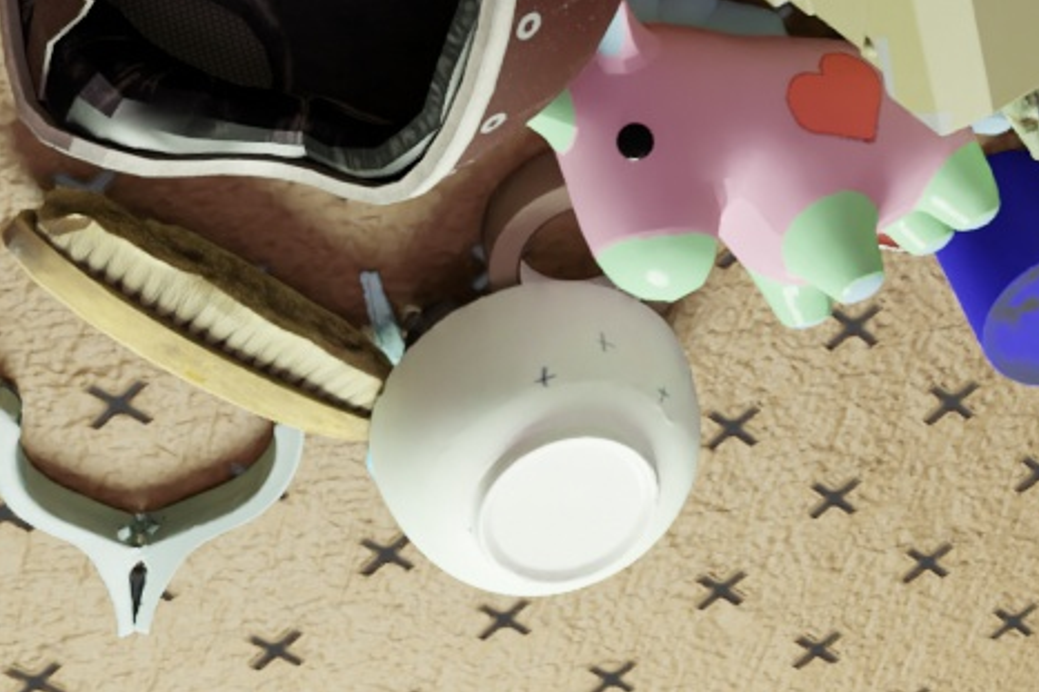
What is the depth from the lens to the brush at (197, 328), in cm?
89.2
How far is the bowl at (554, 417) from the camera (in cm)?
92.1
